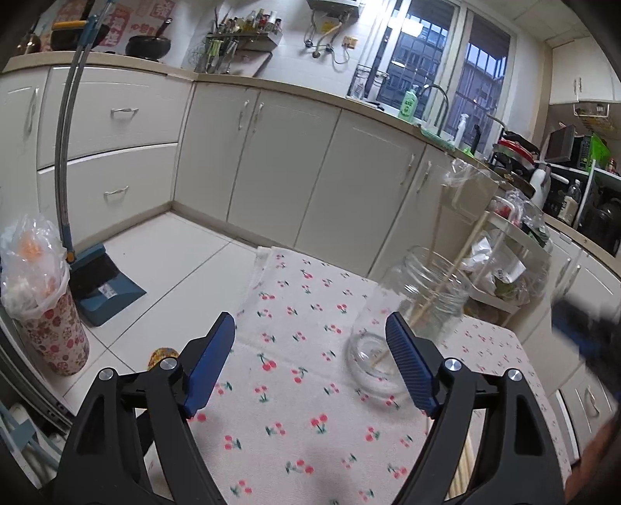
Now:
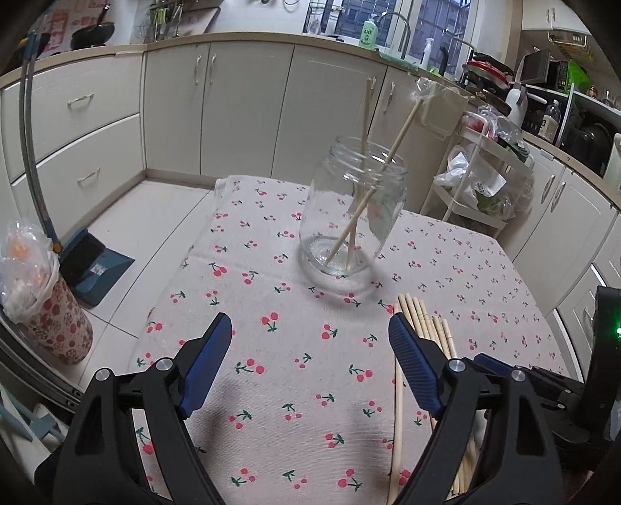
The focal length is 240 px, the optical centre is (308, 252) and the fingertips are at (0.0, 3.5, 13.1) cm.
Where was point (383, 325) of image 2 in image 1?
[418, 427]
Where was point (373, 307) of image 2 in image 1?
[411, 410]
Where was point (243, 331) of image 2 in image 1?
[294, 432]
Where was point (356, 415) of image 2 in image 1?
out of view
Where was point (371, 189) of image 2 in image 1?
[429, 303]
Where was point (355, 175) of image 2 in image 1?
[417, 287]
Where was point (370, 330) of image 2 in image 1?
[407, 432]
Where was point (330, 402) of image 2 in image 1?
[370, 497]
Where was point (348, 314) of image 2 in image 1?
[389, 417]
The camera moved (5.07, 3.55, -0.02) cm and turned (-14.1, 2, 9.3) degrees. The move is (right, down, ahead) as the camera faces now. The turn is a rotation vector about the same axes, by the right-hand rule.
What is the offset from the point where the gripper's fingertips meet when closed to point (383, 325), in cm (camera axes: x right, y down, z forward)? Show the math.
In image 1: (418, 427)
Lens distortion: too large to triangulate
Depth by eye ≈ 19.6 cm
Right of the camera ≈ 6.5 cm
Down from the camera ≈ 6.4 cm
From the fingertips = (right, down, depth) - fingertips = (6.5, 6.4, 19.6) - (0.0, 3.5, 13.1) = (6.5, 2.9, 6.5) cm
Is that point where the fingertips would close? no
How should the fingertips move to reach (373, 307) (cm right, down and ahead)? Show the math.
In image 1: (411, 410)
Lens distortion: too large to triangulate
Depth by eye ≈ 21.0 cm
Right of the camera ≈ 6.0 cm
Down from the camera ≈ 5.1 cm
From the fingertips = (right, down, depth) - fingertips = (6.0, 5.1, 21.0) - (0.0, 3.5, 13.1) = (6.0, 1.6, 7.9) cm
Is that point where the fingertips would close? no
